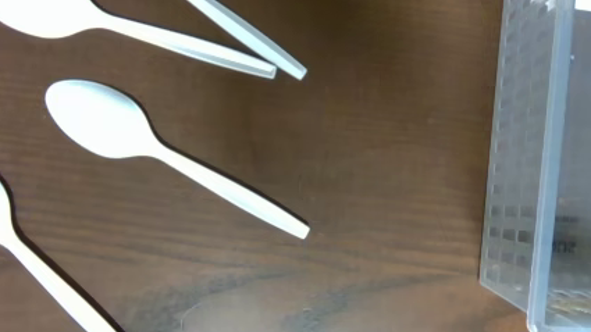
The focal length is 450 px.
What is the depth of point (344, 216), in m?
0.284
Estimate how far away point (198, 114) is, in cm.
26.7
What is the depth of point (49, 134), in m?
0.255
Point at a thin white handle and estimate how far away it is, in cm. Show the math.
Position in the image: (213, 181)
Edge pixels: (160, 150), (306, 233)
Apparent span = sqrt((306 - 160)^2 + (233 - 150)^2) = 168 px
Actual span: about 9.9 cm
Distance = focal length * actual span / apparent span = 450 * 9.9 / 168 = 26.5 cm
